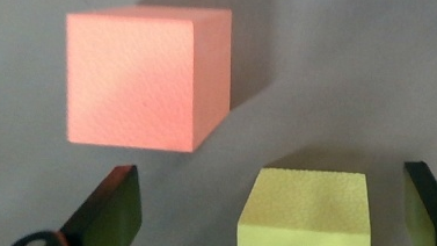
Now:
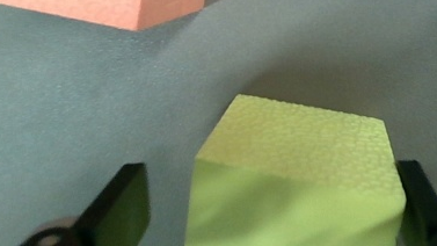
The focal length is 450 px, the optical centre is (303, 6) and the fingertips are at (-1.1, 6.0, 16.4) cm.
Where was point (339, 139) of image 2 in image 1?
[331, 195]
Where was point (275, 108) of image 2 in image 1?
[287, 176]
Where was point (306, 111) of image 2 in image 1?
[310, 176]
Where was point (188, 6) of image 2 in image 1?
[219, 116]
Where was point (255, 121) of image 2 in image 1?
[274, 189]
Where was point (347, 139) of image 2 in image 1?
[336, 194]
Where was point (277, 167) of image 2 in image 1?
[289, 223]
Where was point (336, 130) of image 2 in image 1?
[330, 188]
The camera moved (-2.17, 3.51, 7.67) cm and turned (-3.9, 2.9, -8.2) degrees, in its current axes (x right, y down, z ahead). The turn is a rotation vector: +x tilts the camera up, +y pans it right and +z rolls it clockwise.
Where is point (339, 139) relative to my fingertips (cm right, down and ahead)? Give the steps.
Same point in image 1: (331, 195)
Lens distortion: small
Without the rotation = (331, 195) rotated by (3.9, -2.9, 8.2) degrees = (283, 160)
Parallax in x = 283 - 339 = -56 px
Pixels from centre = 283 - 303 = -20 px
Depth = (focal length · move right - pixels from centre · move ahead) / parallax = (450 · (-2.17) - (-20) · 7.67) / (-56) = (-976.5 - (-153.4)) / (-56) = -823.1 / (-56) = 14.7 cm
Right of the camera = (x - centre x) · depth / focal length = (339 - 303) · 14.7 / 450 = 1.2 cm
Down from the camera = (y - centre y) · depth / focal length = (139 - 6) · 14.7 / 450 = 4.3 cm
From the fingertips = (right, down, depth) - fingertips = (1.2, 4.3, 14.7) - (-1.1, 6.0, 16.4) = (2.3, -1.7, -1.7) cm
Between the fingers? maybe
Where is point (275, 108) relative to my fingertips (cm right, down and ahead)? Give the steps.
Same point in image 1: (287, 176)
Lens distortion: small
Without the rotation = (287, 176) rotated by (3.9, -2.9, 8.2) degrees = (243, 137)
Parallax in x = 243 - 275 = -32 px
Pixels from centre = 243 - 303 = -60 px
Depth = (focal length · move right - pixels from centre · move ahead) / parallax = (450 · (-2.17) - (-60) · 7.67) / (-32) = (-976.5 - (-460.2)) / (-32) = -516.3 / (-32) = 16.1 cm
Right of the camera = (x - centre x) · depth / focal length = (275 - 303) · 16.1 / 450 = -1.0 cm
Down from the camera = (y - centre y) · depth / focal length = (108 - 6) · 16.1 / 450 = 3.6 cm
From the fingertips = (right, down, depth) - fingertips = (-1.0, 3.6, 16.1) - (-1.1, 6.0, 16.4) = (0.1, -2.4, -0.3) cm
Between the fingers? no
